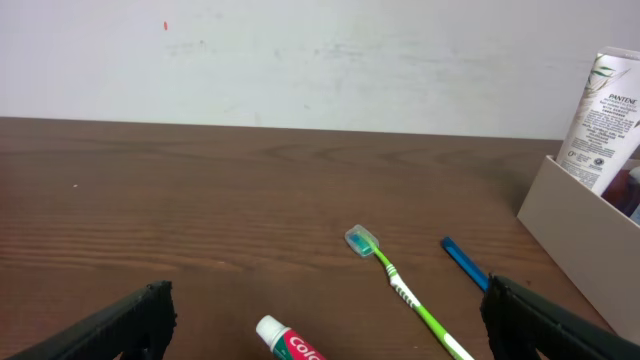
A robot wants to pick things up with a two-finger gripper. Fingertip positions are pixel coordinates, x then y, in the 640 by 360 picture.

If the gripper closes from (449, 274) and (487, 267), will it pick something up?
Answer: Yes

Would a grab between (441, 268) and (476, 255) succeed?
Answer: Yes

